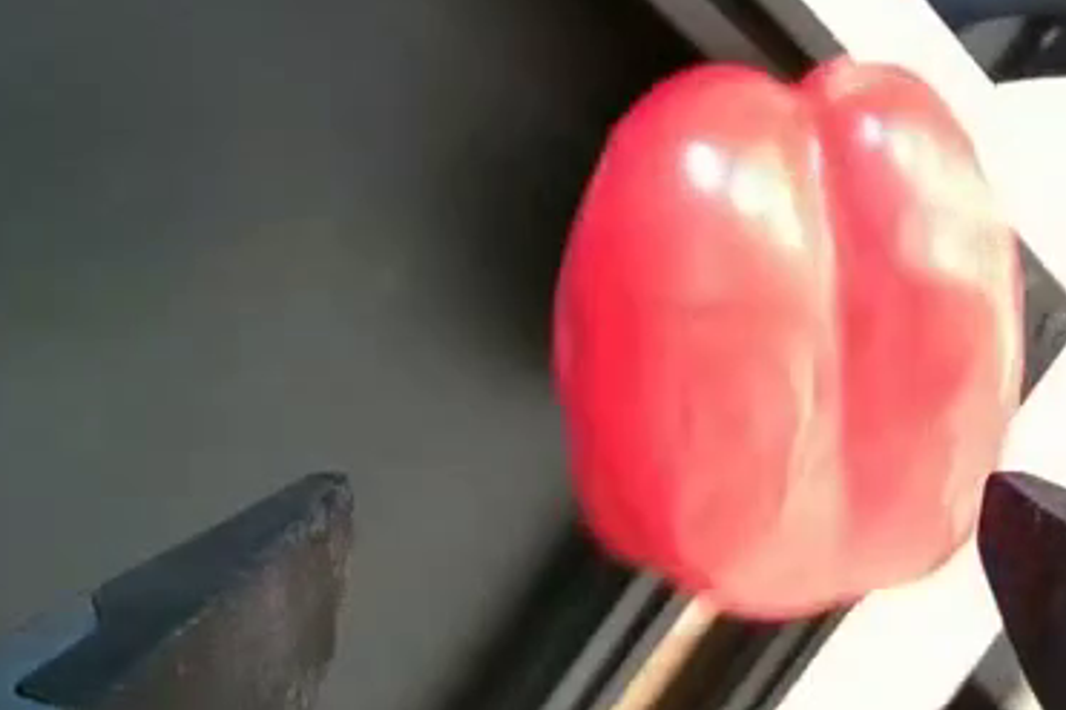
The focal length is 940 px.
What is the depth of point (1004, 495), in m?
0.102
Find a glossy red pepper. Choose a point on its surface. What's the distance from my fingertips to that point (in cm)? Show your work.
Where the fingertips would meet: at (690, 532), depth: about 10.9 cm
Glossy red pepper: at (788, 294), depth: about 15.8 cm
Ahead = object depth - fingertip depth = 15.8 - 10.9 = 4.9 cm
Right of the fingertips: about 2.1 cm
Down from the fingertips: about -3.2 cm
Straight-line distance = sqrt(ahead^2 + right^2 + down^2) = sqrt(4.9^2 + 2.1^2 + (-3.2)^2) = 6.2 cm
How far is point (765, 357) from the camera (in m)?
0.160
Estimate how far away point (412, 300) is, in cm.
20.4
